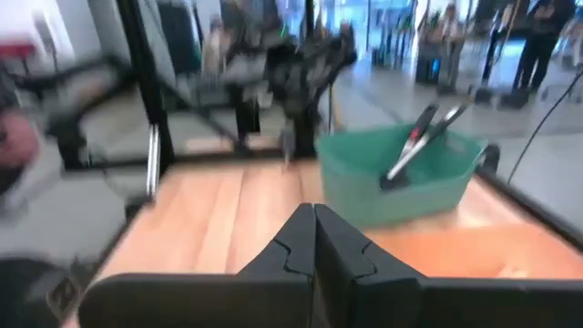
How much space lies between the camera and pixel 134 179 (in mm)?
722

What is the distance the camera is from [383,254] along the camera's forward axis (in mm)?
68

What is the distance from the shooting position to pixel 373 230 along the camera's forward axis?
1.615ft

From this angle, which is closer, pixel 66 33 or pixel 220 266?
pixel 220 266

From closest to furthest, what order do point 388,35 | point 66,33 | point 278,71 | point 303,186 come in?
point 278,71
point 303,186
point 66,33
point 388,35

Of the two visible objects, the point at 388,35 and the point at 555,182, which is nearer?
the point at 555,182

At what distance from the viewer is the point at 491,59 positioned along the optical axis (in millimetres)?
3921

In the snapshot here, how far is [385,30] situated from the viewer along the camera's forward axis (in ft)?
15.75

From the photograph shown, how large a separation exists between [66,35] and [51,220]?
3795 millimetres

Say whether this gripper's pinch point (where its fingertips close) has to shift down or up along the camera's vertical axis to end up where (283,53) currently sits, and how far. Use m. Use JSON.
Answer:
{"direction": "up", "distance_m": 0.231}

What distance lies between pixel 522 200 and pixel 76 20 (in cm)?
450.4

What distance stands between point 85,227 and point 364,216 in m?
0.56

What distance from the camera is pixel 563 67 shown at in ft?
11.64

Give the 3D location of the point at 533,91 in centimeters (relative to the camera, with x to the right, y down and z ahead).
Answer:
(312.2, -94.4, 371.8)

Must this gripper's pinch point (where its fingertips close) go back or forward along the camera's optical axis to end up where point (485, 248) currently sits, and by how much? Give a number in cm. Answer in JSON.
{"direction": "forward", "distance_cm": 28.3}

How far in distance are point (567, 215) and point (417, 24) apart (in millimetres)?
3788

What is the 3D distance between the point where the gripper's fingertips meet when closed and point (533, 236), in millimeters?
422

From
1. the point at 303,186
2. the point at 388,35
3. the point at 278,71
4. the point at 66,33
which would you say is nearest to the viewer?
the point at 278,71

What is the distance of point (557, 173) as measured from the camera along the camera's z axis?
7.061 ft

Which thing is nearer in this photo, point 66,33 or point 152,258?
point 152,258

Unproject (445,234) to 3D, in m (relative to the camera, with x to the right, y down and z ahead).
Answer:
(0.208, 0.092, 0.387)

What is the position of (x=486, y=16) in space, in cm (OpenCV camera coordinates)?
(260.4, -195.4, 382.8)

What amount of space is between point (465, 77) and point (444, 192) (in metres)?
4.58

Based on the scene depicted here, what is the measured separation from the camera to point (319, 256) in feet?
0.28

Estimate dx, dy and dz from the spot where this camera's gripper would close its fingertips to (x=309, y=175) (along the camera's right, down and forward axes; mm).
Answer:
(37, 5, 578)

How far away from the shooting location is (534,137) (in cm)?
272.3

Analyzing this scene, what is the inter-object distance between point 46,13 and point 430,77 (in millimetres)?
5086
